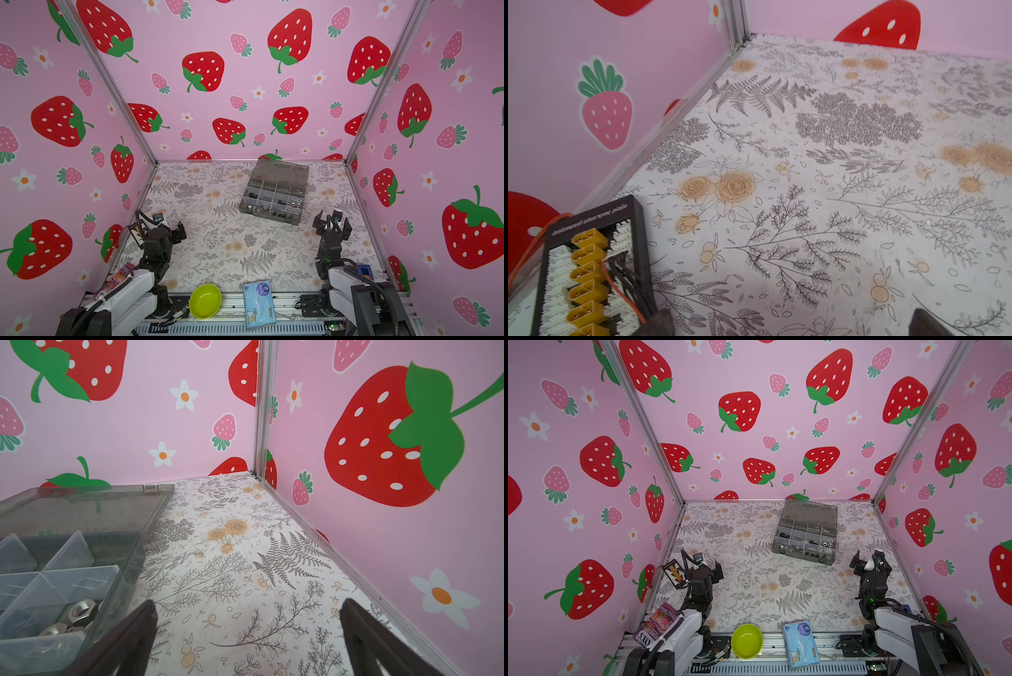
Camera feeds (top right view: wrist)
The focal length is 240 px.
Prompt: Report the distance the charging board near column 585, row 282 lies ahead of the fingertips along the gripper's heading.
A. 3.1 centimeters B. 1.5 centimeters C. 6.5 centimeters
Response: C

Prompt: Test item: indicate whether the charging board near column 585, row 282 is located left or right of the gripper.
A. right B. left
Response: B

